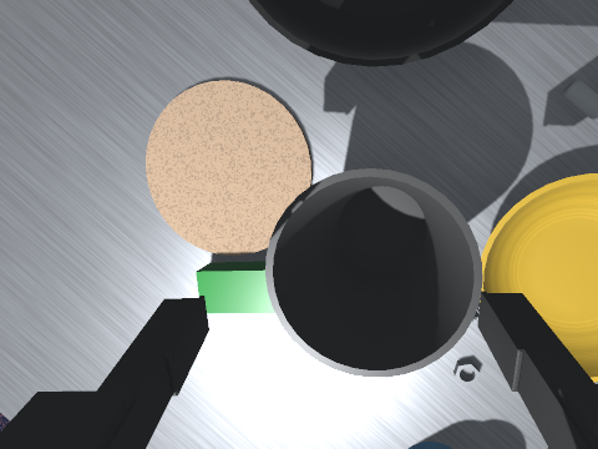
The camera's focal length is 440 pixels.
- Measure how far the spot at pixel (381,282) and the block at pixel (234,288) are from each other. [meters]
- 0.086 m
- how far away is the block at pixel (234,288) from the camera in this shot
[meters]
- 0.261 m
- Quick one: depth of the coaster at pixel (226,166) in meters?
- 0.265 m
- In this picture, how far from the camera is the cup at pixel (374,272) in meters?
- 0.256 m
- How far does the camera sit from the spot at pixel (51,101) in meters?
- 0.289 m
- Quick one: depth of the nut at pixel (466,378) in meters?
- 0.256 m
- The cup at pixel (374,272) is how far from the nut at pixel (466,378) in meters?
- 0.085 m
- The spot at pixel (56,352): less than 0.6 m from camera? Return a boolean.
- True
